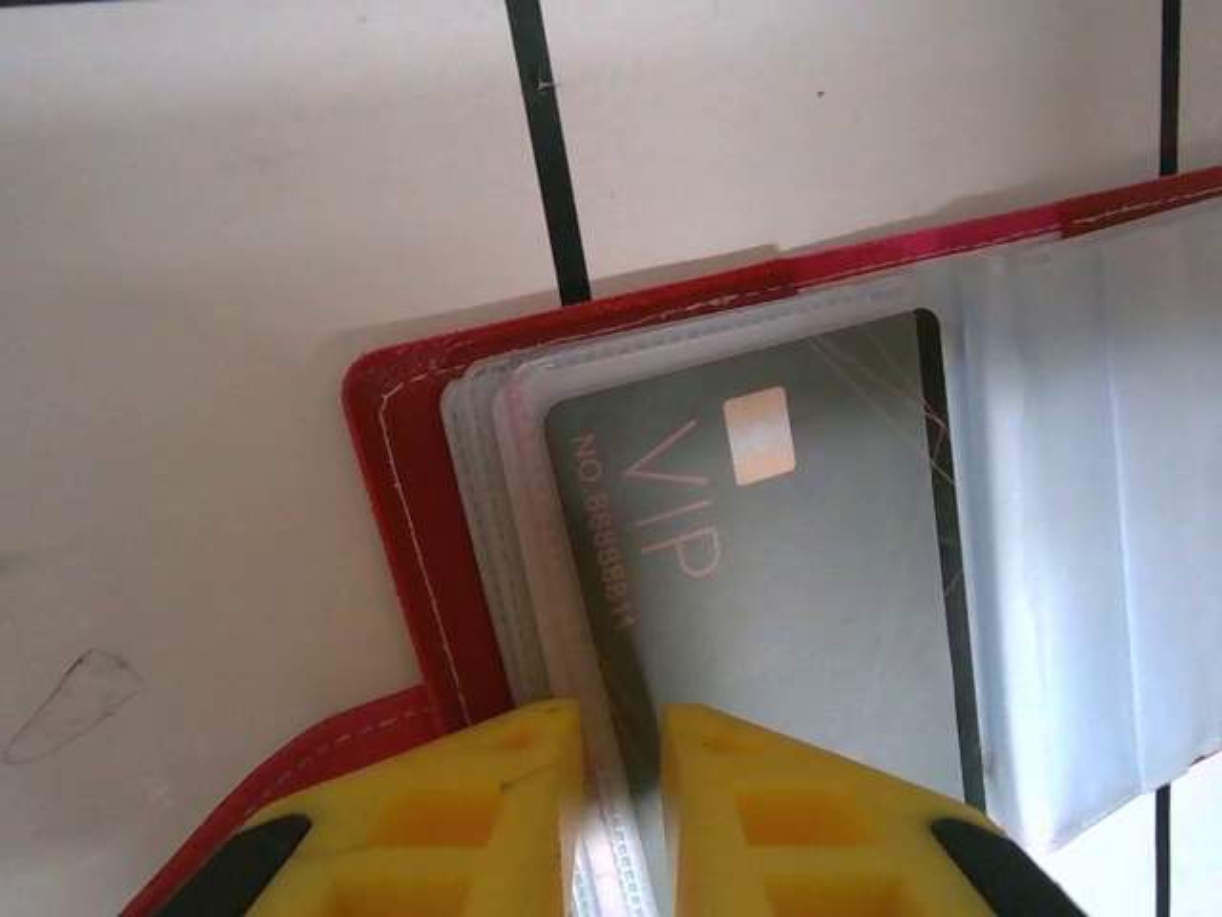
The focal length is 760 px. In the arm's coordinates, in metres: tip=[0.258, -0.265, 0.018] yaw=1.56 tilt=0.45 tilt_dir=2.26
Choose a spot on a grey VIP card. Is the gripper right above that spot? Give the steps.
Grey VIP card: at (764, 554)
Spot straight below the gripper: (616, 735)
Offset right in the image: about 0.020 m
Offset up in the image: about 0.021 m
Image right, in the arm's axes = (cos(yaw), sin(yaw)) = (cos(1.56), sin(1.56)) = (0.011, 1.000)
Image up, in the arm's axes = (-sin(yaw), cos(yaw)) = (-1.000, 0.011)
Move = offset right * image right + offset up * image up = 0.020 * (0.011, 1.000) + 0.021 * (-1.000, 0.011) = (-0.021, 0.020) m
Goal = tip + move = (0.258, -0.265) + (-0.021, 0.020) = (0.237, -0.245) m
Length of the move = sqrt((-0.021)^2 + 0.020^2) = 0.029 m
Lined up (within 0.02 m)? 0.029 >= 0.02, so no
